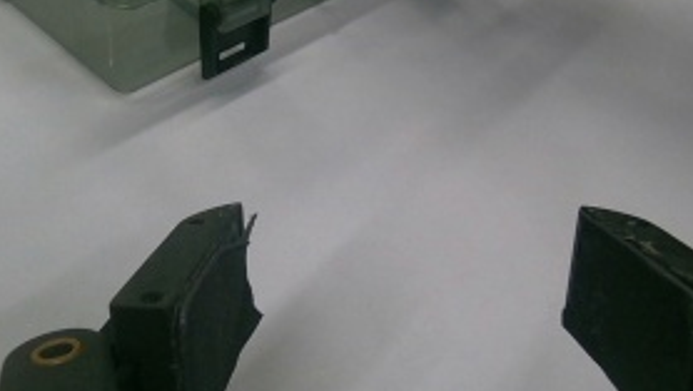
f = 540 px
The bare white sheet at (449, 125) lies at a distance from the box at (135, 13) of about 112 mm.
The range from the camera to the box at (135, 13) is 146 mm.
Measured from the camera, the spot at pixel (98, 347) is 65 mm away.
